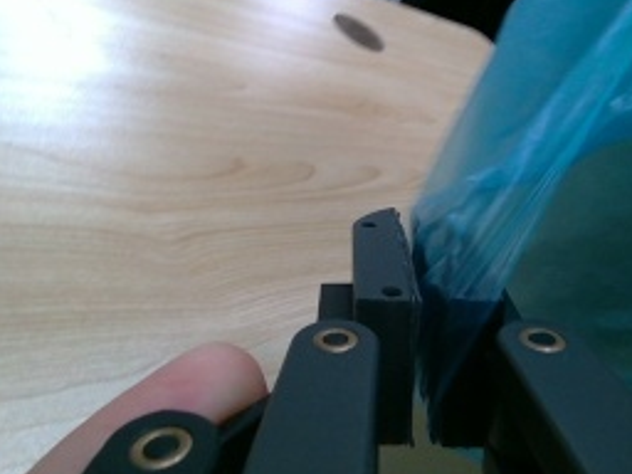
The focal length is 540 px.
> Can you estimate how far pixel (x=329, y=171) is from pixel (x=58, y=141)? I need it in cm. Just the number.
13.3
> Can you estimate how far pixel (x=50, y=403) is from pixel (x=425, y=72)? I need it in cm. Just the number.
39.9
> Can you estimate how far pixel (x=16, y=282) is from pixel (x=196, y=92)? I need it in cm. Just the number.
14.3
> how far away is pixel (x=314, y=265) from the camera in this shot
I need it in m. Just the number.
0.243
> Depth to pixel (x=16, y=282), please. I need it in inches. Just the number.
6.9
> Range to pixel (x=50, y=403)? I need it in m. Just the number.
0.157
